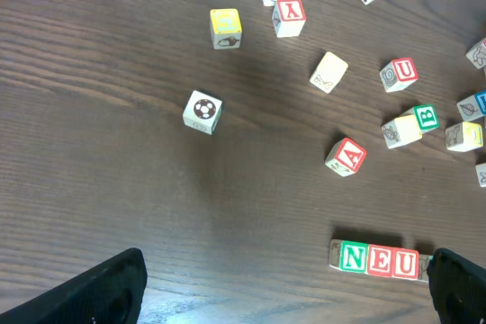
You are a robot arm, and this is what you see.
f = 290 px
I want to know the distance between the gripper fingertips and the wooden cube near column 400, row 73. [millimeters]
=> about 329 mm
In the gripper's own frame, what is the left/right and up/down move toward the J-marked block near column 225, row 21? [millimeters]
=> 63 mm to the left, 71 mm up
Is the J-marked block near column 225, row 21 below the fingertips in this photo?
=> no
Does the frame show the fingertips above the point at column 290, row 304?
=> yes
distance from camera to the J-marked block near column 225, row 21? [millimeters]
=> about 311 mm
